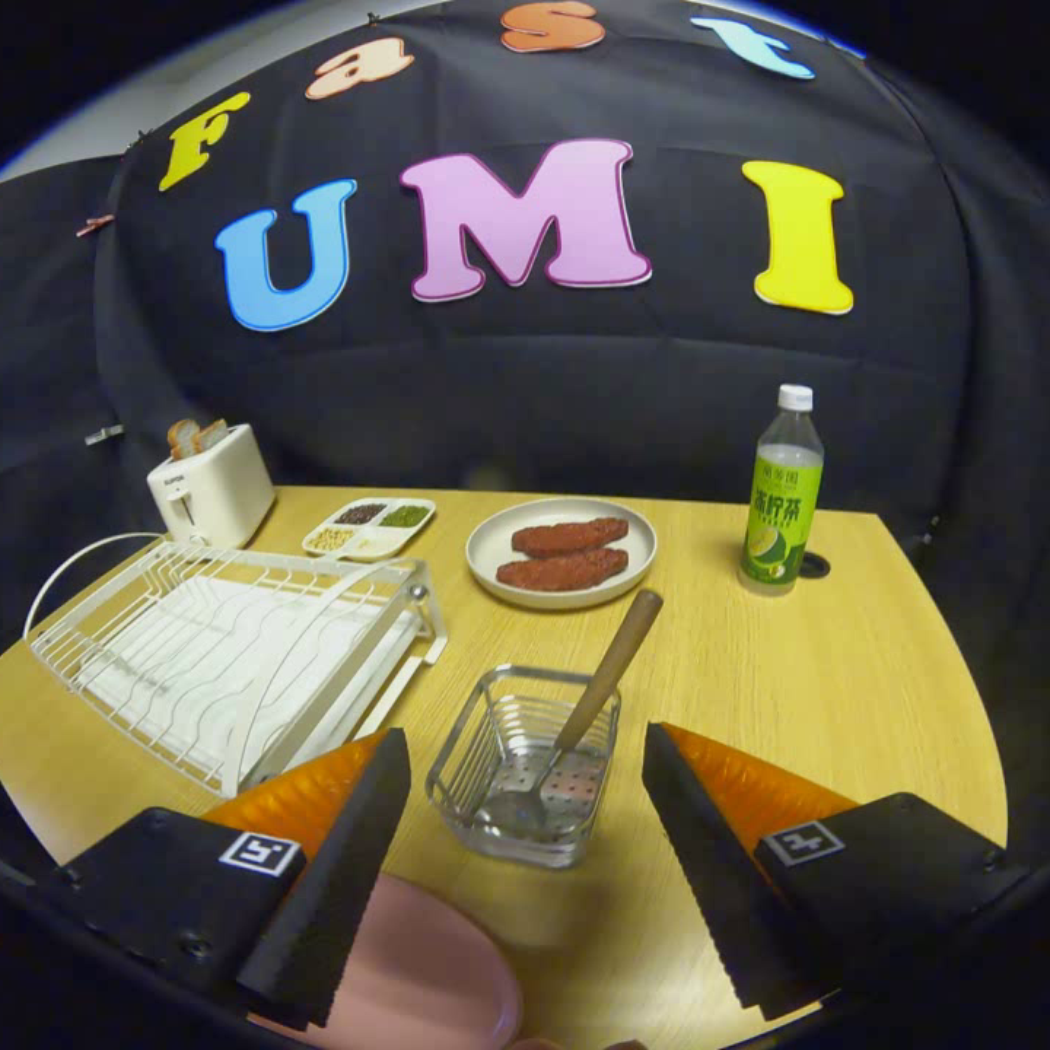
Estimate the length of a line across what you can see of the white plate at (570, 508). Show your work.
Actual size: about 19.9 cm
Edges: (467, 553), (655, 553)
Size in pixels = 655 - 467 = 188 px
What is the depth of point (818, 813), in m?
0.076
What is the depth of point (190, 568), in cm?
56.9
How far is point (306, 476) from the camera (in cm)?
84.1
